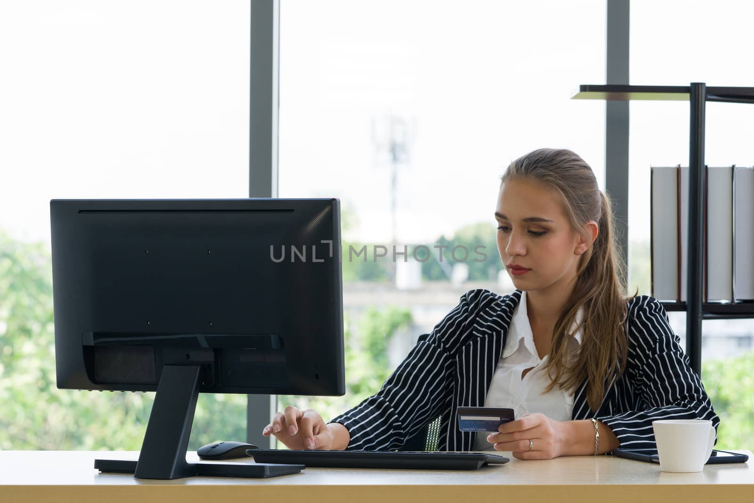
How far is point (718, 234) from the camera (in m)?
3.71
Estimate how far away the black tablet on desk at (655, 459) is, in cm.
309.0
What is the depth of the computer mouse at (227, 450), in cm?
313.5
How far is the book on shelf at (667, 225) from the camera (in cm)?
373.7
